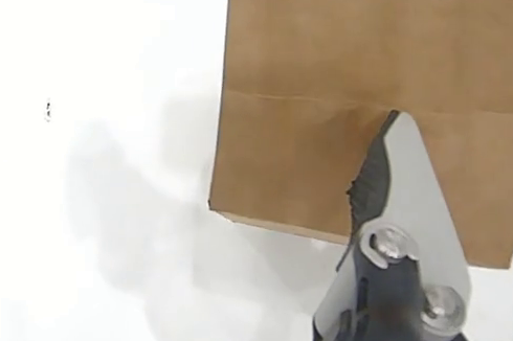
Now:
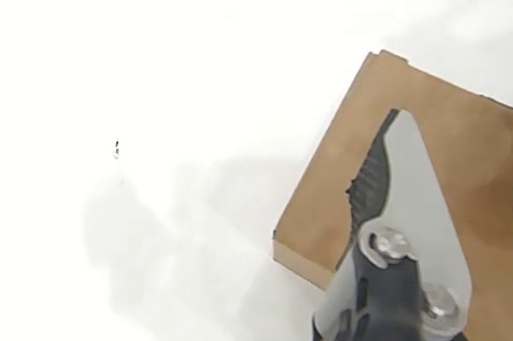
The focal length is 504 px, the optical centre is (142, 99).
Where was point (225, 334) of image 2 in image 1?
[164, 290]
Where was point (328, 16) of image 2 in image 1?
out of view
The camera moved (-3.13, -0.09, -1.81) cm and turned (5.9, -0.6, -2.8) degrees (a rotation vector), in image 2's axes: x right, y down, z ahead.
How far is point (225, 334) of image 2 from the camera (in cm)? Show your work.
In image 1: (164, 290)
Lens distortion: small
With the camera's turn undone = (164, 290) rotated by (-5.9, 0.6, 2.8) degrees = (159, 353)
Shift in x = 159 − 225 = -66 px
Pixels from centre = 159 − 142 = 17 px
Depth = (focal length × move right − pixels from centre × move ahead) ÷ shift = (504 × (-3.13) − 17 × (-1.81)) ÷ (-66) = (-1577.52 − (-30.77)) ÷ (-66) = -1546.75 ÷ (-66) = 23.4 cm
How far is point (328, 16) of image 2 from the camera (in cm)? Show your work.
In image 1: out of view, so can't triangulate
Depth by eye ≈ 28.0 cm
